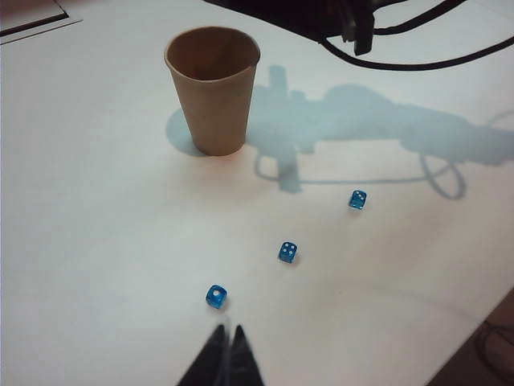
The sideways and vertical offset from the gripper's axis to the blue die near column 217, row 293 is 25 millimeters to the left and 106 millimeters down.
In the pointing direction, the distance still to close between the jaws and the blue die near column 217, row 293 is 125 millimeters.
